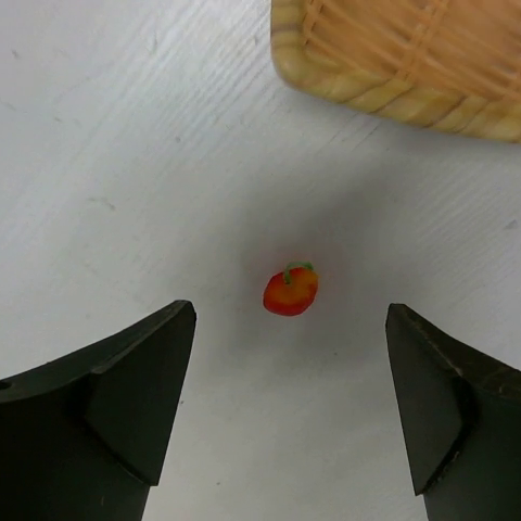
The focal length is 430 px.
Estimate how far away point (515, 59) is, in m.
0.15
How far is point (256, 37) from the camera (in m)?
0.16
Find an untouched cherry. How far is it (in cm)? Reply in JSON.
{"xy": [292, 292], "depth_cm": 18.3}
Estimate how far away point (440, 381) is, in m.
0.09
